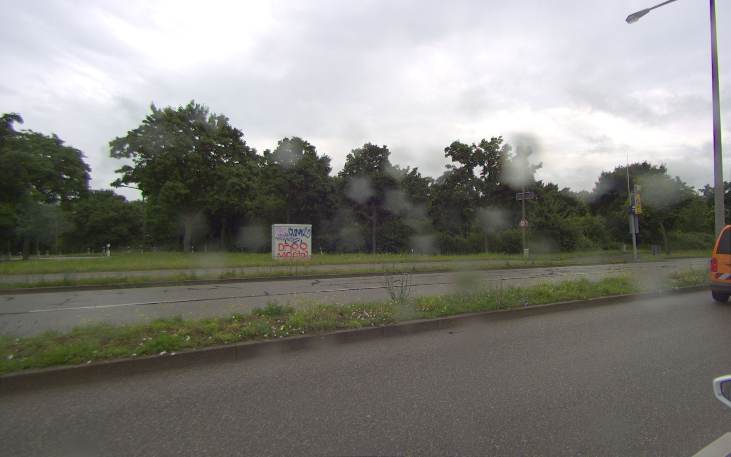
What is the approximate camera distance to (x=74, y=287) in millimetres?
10757

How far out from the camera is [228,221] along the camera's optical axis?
56.4 meters

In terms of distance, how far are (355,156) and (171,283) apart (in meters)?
30.3

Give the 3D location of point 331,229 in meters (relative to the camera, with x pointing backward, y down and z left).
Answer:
(-48.89, -0.20, 4.87)

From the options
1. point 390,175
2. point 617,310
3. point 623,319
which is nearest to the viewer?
point 623,319

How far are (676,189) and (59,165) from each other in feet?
242

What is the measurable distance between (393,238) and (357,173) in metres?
8.09

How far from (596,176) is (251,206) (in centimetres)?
5142

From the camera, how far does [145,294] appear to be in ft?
30.3

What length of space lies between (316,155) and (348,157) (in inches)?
382

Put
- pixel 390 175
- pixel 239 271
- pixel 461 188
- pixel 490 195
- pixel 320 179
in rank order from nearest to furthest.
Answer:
pixel 239 271, pixel 461 188, pixel 390 175, pixel 490 195, pixel 320 179

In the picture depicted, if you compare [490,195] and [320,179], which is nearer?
[490,195]

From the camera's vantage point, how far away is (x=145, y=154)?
32.2 meters

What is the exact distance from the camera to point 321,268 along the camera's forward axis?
15.1 meters

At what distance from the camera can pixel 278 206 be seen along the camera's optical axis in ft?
166

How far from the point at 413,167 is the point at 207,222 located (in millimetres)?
31264

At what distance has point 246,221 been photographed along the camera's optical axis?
183 ft

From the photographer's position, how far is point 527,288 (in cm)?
786

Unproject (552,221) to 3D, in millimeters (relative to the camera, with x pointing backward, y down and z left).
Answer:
(-42532, -1079, -20852)

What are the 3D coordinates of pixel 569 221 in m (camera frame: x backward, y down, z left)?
(-43.26, -1.05, -23.26)

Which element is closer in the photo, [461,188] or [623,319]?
[623,319]

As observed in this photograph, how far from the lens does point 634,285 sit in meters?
9.32

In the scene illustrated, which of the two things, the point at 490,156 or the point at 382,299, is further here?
the point at 490,156
